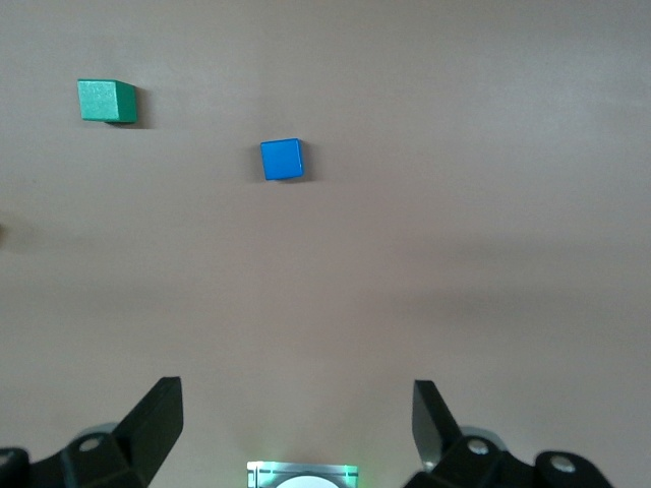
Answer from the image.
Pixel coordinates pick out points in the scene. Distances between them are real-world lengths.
**Judging from the image, how far is the spot at pixel (599, 118) from the spot at pixel (97, 216)?**
74.0 centimeters

**How much farther away does the spot at pixel (572, 402) sit than the spot at pixel (599, 118)?**
11.1 centimeters

**Compare the spot at pixel (631, 440) with the spot at pixel (472, 141): which one is closer to the camera?**
the spot at pixel (472, 141)

**Range to the spot at pixel (97, 216)?**
58.1 centimeters

**What distance separates the spot at pixel (333, 295) from the camera?**
61.3 centimeters

**Depth to the spot at pixel (76, 366), please.**
64.1 centimeters

**What's the straight distance from the spot at pixel (76, 366) over to the spot at pixel (572, 402)?**
83.0 centimeters

